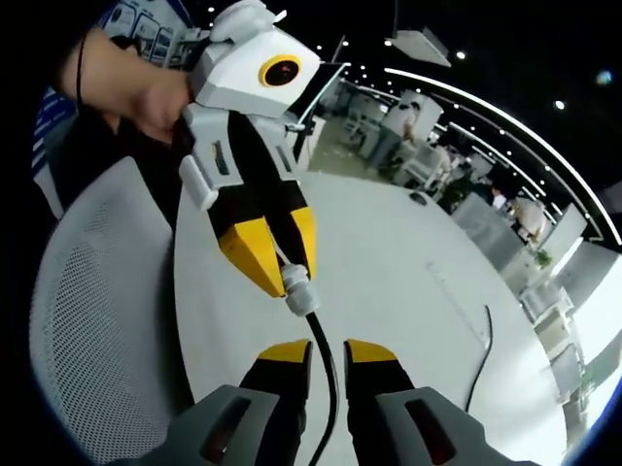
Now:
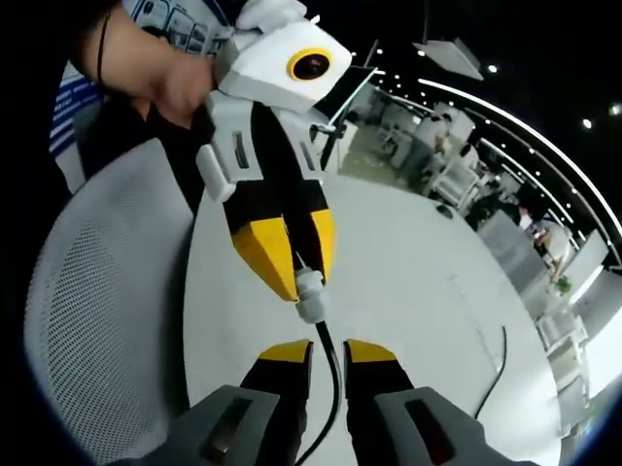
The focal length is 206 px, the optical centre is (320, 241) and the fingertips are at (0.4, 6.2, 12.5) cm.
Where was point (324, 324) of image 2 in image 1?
[314, 316]
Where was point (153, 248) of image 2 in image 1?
[139, 264]
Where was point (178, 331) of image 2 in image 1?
[173, 333]
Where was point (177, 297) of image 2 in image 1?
[168, 302]
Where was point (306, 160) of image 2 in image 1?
[283, 162]
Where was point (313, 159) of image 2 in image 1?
[289, 161]
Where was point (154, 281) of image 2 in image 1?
[144, 289]
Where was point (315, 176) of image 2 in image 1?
[292, 176]
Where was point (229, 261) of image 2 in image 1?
[216, 264]
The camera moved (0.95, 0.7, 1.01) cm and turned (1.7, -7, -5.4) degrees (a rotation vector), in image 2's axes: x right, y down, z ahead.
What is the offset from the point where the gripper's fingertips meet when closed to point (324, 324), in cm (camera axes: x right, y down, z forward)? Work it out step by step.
Same point in image 1: (314, 316)
Lens distortion: small
With the camera's turn undone = (314, 316) rotated by (-1.7, 7, 5.4) degrees = (332, 323)
Shift in x = 332 - 324 = 8 px, too small to triangulate
Depth by eye ~ 11.6 cm
Right of the camera ~ 0.3 cm
Down from the camera ~ 5.0 cm
From the fingertips = (right, down, depth) - fingertips = (0.3, 5.0, 11.6) - (0.4, 6.2, 12.5) = (-0.1, -1.2, -0.9) cm
Between the fingers? maybe
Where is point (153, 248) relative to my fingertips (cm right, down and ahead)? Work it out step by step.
Same point in image 1: (139, 264)
Lens distortion: too large to triangulate
Depth by eye ~ 21.8 cm
Right of the camera ~ -23.4 cm
Down from the camera ~ 1.0 cm
From the fingertips = (right, down, depth) - fingertips = (-23.4, 1.0, 21.8) - (0.4, 6.2, 12.5) = (-23.8, -5.2, 9.3) cm
Between the fingers? no
